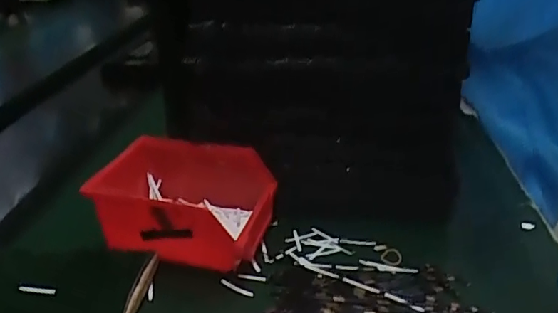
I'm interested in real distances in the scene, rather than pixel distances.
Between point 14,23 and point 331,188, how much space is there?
214.4cm

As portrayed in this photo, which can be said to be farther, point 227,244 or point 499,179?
point 499,179

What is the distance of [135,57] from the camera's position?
104.8 centimetres

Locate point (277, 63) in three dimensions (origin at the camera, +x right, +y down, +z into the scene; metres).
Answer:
(-0.001, -0.082, 0.457)

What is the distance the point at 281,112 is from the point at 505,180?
0.765 ft

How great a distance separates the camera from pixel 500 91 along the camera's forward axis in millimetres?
681

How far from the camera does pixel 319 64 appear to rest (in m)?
0.452

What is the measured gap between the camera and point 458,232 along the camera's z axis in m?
0.497

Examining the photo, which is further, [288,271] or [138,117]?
[138,117]

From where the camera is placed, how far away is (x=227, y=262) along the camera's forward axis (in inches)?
16.88

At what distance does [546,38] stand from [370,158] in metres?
0.448

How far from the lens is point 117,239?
448mm

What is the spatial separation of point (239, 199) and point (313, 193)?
0.073 m

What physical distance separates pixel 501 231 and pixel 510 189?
48 mm

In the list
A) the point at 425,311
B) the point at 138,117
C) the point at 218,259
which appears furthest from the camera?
the point at 138,117

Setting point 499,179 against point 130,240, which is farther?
point 499,179

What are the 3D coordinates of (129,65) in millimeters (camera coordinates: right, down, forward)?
(-313, -190, 1081)

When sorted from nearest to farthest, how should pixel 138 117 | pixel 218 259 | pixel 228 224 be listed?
pixel 218 259 < pixel 228 224 < pixel 138 117

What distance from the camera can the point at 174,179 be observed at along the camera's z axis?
518 mm

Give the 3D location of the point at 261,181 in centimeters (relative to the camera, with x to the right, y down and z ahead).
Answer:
(-1.7, 2.3, 48.2)

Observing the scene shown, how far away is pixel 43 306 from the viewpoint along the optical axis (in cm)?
39.4

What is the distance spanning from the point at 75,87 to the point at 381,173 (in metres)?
0.958

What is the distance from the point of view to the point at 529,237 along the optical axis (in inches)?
18.96
